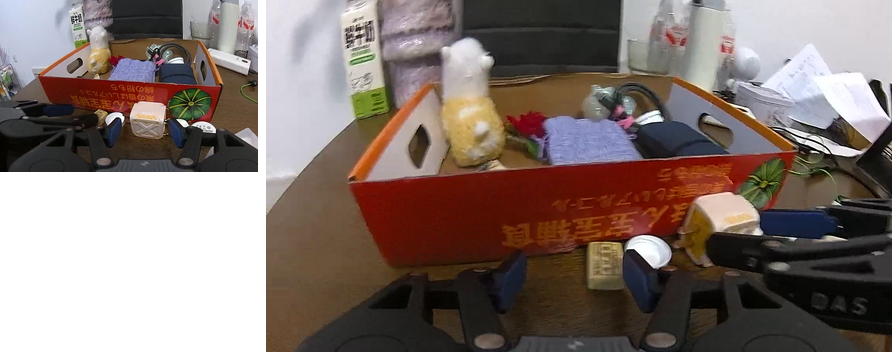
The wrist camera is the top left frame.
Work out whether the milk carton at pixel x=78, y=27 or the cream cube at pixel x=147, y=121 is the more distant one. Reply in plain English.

In this photo, of the milk carton at pixel x=78, y=27 and the cream cube at pixel x=147, y=121, the more distant one is the milk carton.

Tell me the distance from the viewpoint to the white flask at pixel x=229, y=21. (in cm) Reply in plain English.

The range from the camera to the white flask at pixel x=229, y=21 is 33.6 cm.

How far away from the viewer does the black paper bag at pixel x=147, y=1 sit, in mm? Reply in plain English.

The black paper bag at pixel x=147, y=1 appears at a camera distance of 407 mm.

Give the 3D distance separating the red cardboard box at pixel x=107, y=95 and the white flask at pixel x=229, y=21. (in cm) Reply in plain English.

The distance of the red cardboard box at pixel x=107, y=95 from the white flask at pixel x=229, y=21 is about 39.9 cm.

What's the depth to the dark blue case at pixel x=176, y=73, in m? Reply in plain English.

The dark blue case at pixel x=176, y=73 lies at roughly 0.249 m from the camera.

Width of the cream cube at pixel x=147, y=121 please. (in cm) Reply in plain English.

The cream cube at pixel x=147, y=121 measures 4.2 cm across.

